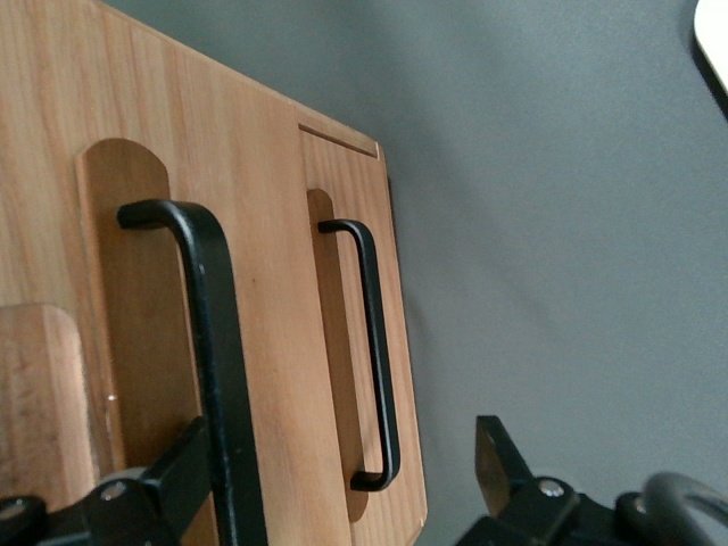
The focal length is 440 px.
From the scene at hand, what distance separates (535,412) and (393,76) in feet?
1.000

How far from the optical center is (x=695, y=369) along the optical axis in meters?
0.299

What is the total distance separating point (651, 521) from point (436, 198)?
30.7 centimetres

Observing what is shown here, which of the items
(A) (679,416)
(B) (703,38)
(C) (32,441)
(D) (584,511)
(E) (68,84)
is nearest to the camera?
(D) (584,511)

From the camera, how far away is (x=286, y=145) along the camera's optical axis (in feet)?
0.794

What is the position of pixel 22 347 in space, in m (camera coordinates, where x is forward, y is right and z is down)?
(0.116, -0.093, 0.020)

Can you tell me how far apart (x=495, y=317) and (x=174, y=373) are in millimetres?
265

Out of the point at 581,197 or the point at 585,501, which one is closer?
the point at 585,501

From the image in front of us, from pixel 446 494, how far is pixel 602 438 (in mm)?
141

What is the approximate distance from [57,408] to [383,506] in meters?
0.243

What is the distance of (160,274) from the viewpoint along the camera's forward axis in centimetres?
15.5

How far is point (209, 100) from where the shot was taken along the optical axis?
19.4 centimetres

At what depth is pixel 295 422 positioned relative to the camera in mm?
216

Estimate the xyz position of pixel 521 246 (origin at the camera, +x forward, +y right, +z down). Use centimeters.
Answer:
(34.3, 11.9, -2.1)

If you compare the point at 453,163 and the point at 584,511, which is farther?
the point at 453,163

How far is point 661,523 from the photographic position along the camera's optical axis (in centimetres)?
8.3

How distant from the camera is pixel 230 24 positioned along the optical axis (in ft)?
1.485

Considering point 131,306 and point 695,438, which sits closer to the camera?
point 131,306

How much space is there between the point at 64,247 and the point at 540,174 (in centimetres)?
30.9

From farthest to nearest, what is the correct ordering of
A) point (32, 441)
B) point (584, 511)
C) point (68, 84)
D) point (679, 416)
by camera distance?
1. point (679, 416)
2. point (68, 84)
3. point (32, 441)
4. point (584, 511)

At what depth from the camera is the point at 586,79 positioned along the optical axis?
1.035 feet

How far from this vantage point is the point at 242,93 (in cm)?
21.4

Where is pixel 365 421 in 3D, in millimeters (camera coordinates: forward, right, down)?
(283, -2, 96)
